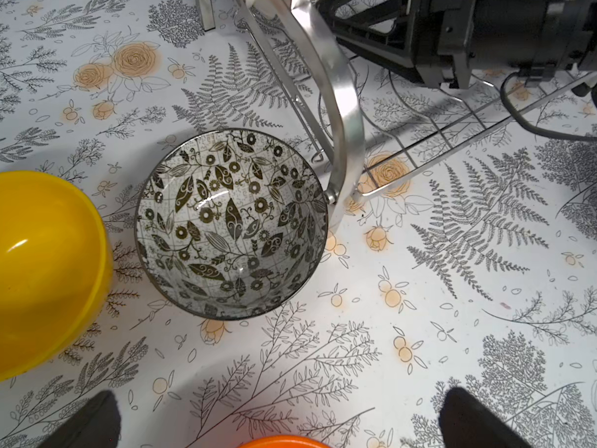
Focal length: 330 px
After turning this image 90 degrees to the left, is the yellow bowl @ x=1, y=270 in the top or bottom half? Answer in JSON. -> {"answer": "bottom"}
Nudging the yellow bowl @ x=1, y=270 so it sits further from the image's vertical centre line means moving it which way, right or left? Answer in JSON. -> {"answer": "left"}
